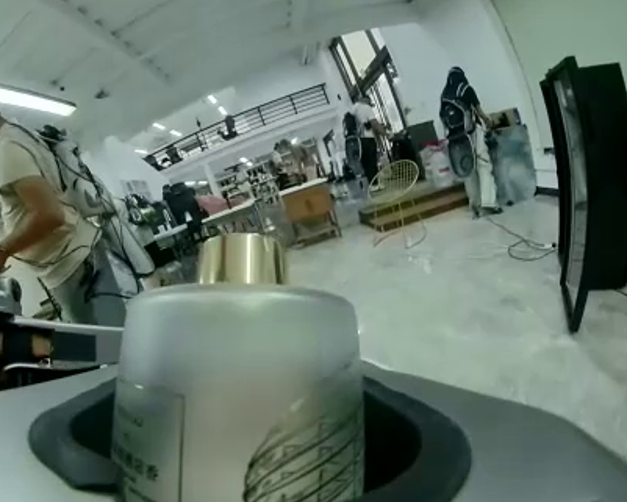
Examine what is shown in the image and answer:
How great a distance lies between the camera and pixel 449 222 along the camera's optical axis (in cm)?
241.3

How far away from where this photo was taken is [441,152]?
3.02 metres

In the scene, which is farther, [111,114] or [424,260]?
[111,114]

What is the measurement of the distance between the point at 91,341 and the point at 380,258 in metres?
2.12

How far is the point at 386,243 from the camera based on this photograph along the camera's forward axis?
2.41m

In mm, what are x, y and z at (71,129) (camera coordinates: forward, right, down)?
(1986, -3352, -1837)

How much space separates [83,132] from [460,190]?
5372mm

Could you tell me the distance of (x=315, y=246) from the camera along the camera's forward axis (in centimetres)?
295.6

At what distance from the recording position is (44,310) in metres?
2.94

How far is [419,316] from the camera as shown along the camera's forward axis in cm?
127.3

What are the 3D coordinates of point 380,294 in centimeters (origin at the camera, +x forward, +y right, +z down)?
(157.9, 44.4, 28.3)

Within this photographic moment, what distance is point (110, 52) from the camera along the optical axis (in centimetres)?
119.9

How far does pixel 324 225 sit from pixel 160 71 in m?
2.96

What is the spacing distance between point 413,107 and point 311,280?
3385mm

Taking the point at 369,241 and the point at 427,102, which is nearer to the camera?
the point at 369,241

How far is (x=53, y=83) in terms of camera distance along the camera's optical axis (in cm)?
113.1

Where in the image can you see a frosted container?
[233, 452]

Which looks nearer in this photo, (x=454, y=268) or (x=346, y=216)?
(x=454, y=268)
